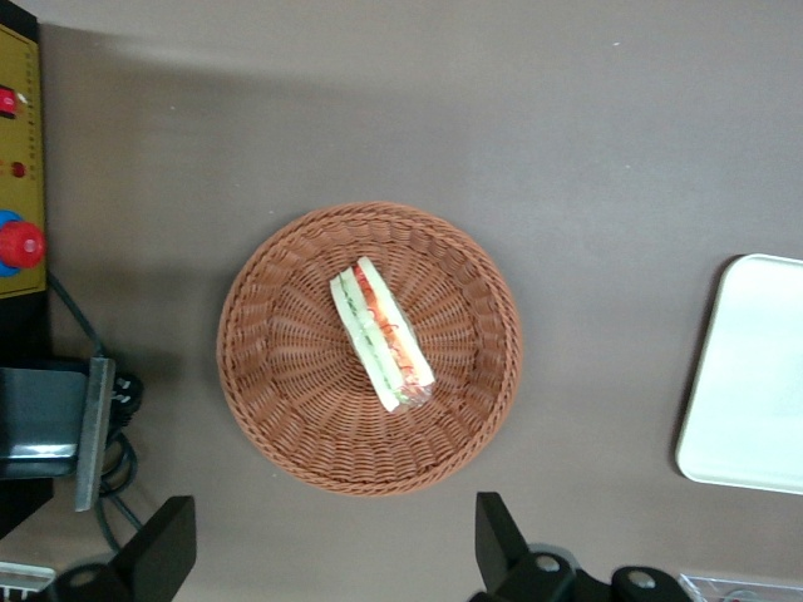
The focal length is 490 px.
width (the basket located at (289, 400))	29.2cm
the sandwich located at (379, 332) z-depth	42.0cm
the basket located at (289, 400) distance from viewpoint	51.8cm
